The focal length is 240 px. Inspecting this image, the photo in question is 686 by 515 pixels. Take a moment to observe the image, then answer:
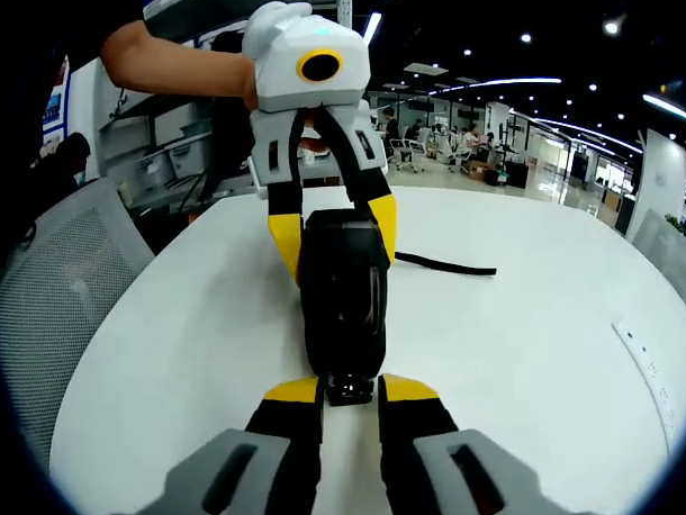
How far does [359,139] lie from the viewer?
0.16m

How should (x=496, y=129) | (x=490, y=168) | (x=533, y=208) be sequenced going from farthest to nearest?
(x=496, y=129)
(x=490, y=168)
(x=533, y=208)

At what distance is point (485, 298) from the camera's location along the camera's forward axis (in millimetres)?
189

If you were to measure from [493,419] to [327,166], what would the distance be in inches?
38.02

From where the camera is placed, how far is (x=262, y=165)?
146 mm

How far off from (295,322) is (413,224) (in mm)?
224

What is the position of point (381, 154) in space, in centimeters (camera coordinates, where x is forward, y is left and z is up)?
(16.3, -2.8, 7.6)

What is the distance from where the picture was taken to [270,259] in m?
0.26

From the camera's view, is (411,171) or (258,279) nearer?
(258,279)

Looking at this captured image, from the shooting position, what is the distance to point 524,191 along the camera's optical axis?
330.5 centimetres

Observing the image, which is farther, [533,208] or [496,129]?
[496,129]

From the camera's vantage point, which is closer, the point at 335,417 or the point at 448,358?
the point at 335,417

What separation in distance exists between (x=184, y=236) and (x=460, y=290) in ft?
1.28

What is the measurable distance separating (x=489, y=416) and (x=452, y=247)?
20.5cm

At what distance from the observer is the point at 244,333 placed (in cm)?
16.6

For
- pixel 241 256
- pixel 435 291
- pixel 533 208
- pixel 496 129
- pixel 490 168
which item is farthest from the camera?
pixel 496 129

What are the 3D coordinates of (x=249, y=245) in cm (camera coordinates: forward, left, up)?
(28.5, 11.9, 1.5)

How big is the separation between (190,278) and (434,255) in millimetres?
277

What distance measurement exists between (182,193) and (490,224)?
3.861 ft

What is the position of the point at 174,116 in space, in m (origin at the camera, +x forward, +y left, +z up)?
(1.559, 1.636, 1.369)

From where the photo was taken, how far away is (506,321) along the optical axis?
6.41 inches

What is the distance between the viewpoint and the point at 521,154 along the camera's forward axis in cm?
351.6

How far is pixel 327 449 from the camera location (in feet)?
0.31
